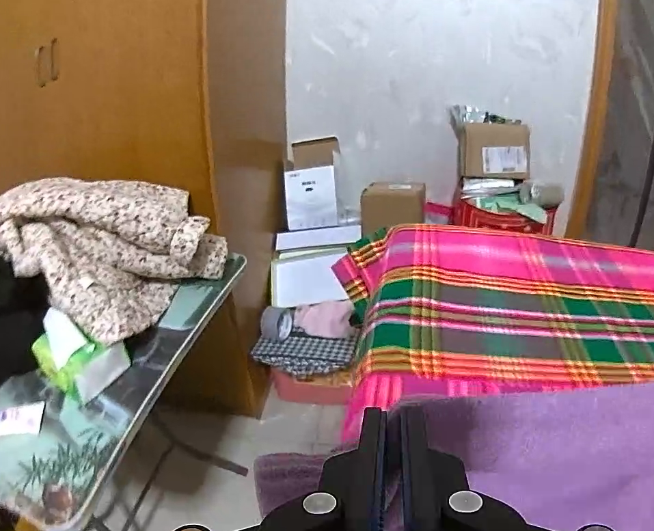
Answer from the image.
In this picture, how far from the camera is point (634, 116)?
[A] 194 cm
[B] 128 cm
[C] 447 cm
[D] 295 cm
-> [B]
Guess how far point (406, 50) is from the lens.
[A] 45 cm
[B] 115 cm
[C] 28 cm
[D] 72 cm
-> [B]
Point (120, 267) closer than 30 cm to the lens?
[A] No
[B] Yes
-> [A]
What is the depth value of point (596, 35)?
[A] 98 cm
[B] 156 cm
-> [A]
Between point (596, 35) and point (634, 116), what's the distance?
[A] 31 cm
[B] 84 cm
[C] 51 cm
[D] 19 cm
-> [C]
